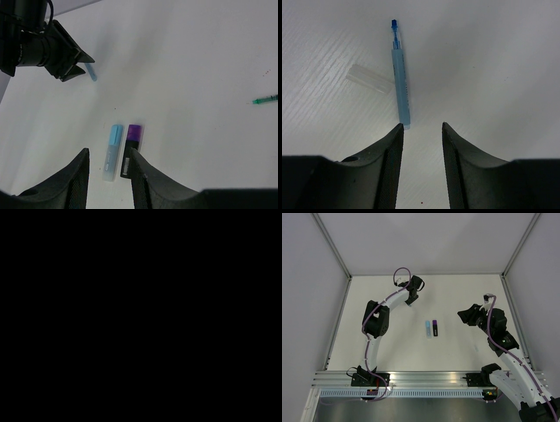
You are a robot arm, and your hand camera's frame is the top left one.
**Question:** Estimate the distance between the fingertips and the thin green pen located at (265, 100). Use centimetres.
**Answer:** 29 centimetres

